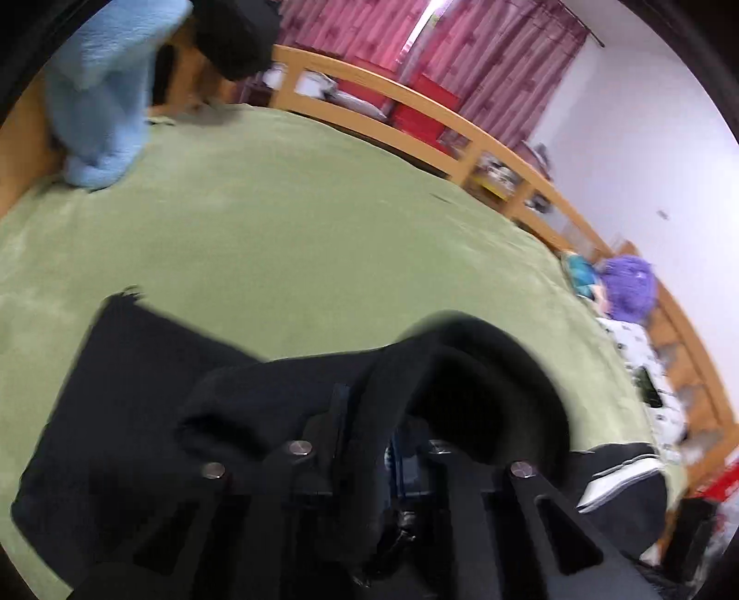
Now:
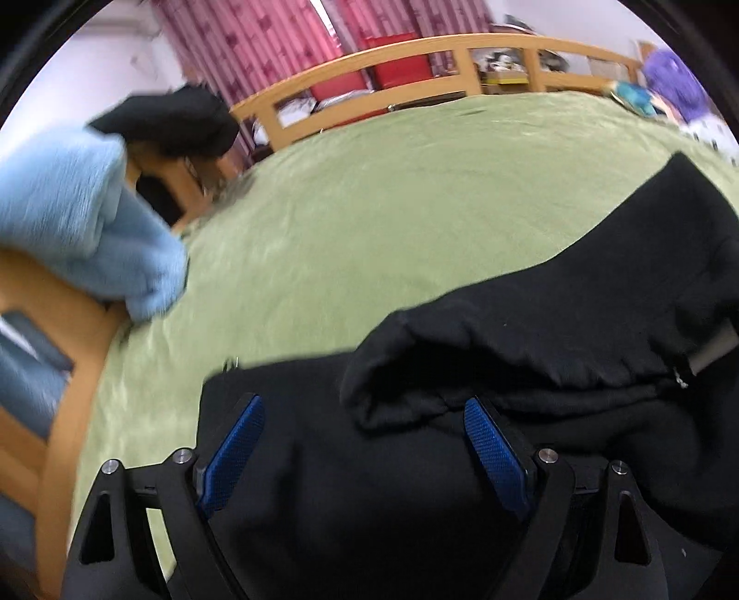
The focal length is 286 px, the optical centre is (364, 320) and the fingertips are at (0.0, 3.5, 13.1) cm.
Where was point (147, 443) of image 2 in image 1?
[23, 316]
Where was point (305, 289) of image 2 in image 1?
[220, 263]
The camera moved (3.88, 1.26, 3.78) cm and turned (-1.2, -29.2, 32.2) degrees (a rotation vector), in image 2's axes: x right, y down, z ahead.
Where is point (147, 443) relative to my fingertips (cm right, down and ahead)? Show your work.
Same point in image 1: (23, 316)
Lens distortion: too large to triangulate
Depth ≈ 20.4 cm
Right of the camera ≈ -21.6 cm
Down from the camera ≈ 12.3 cm
Offset = (right, down, depth) - fingertips = (-21.6, 12.3, 20.4) - (0.0, 3.5, 13.1) = (-21.6, 8.8, 7.3) cm
If I closed now, would that point be between the fingertips? no
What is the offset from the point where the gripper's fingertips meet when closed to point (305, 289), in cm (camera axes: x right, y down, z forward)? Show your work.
Same point in image 1: (220, 263)
Lens distortion: too large to triangulate
Depth ≈ 27.4 cm
Right of the camera = (x - centre x) · depth / focal length = (305 - 364) · 27.4 / 286 = -5.7 cm
Down from the camera = (y - centre y) · depth / focal length = (289 - 320) · 27.4 / 286 = -3.0 cm
Offset = (right, down, depth) - fingertips = (-5.7, -3.0, 27.4) - (0.0, 3.5, 13.1) = (-5.7, -6.5, 14.3) cm
If I closed now, would that point be between the fingertips? no
